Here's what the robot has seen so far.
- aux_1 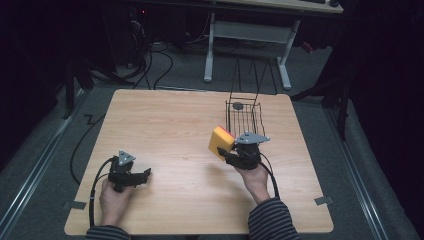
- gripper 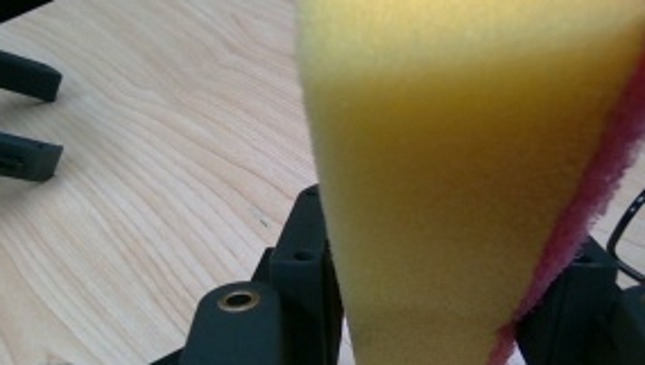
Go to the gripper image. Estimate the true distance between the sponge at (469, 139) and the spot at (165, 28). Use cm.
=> 40.6cm
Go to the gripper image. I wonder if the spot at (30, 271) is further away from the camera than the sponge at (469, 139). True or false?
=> True
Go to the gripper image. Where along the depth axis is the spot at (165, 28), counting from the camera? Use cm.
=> 40.7cm
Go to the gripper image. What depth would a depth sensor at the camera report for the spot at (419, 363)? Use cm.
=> 7.9cm
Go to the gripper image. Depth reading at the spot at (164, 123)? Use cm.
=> 32.3cm
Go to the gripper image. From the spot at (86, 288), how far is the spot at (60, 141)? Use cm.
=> 12.3cm
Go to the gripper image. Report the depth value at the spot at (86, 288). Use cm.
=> 24.5cm
